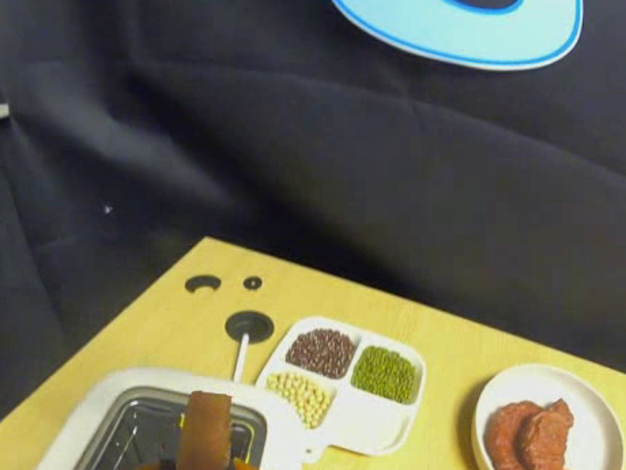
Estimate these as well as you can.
1. I'd like the distance from the camera to pixel <41, 191>.
Roughly 645 millimeters.
2. i need the depth for pixel <119, 141>
Somewhere near 617 millimeters.
3. Find the real distance, not the image one, between pixel <517, 51> and pixel <119, 141>.
Somewhere around 560 millimeters.
4. Report the depth value at pixel <173, 255>.
It's about 712 millimeters away.
5. Report the depth value at pixel <517, 51>.
Somewhere near 409 millimeters.
6. What's the z-distance of pixel <170, 255> from the camera?
That's 713 millimeters.
7. depth check: pixel <270, 427> beyond pixel <321, 443>?
No.
8. If you measured straight from pixel <170, 255> to pixel <41, 191> with a ruler, what would you get?
It comes to 258 millimeters.
